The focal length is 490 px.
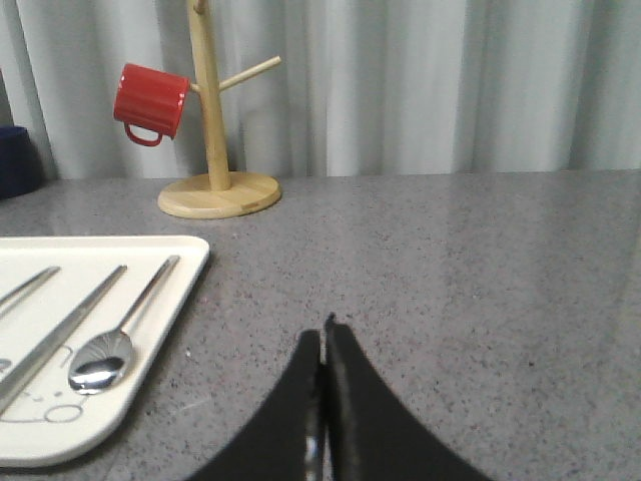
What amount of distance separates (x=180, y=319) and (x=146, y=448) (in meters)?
0.121

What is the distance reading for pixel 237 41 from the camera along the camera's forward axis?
0.613m

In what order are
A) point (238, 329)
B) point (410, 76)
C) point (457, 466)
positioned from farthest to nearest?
point (410, 76) → point (238, 329) → point (457, 466)

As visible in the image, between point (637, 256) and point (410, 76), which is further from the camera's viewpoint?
point (410, 76)

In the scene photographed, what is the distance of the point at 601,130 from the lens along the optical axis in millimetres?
655

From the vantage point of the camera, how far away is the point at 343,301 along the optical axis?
38.9 cm

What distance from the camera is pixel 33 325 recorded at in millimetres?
370

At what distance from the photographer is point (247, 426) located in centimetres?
7.5

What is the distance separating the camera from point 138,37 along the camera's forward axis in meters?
0.624

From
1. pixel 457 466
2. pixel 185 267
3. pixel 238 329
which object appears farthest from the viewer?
pixel 185 267

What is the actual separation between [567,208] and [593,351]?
26.4 cm

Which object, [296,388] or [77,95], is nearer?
[296,388]

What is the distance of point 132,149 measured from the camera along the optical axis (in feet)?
2.299

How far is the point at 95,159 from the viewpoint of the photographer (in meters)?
0.709

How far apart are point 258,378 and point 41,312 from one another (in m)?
0.194

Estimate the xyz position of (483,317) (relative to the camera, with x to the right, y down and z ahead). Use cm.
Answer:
(12.2, 6.5, 36.5)

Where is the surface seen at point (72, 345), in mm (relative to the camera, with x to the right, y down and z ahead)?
(-171, 81, 347)

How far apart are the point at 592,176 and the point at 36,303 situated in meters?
0.649

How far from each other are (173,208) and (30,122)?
283mm

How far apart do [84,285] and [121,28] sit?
1.190 feet

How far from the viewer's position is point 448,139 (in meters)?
0.656

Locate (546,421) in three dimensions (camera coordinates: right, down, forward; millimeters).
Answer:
(126, 106, 273)

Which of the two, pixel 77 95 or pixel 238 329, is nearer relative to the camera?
pixel 238 329
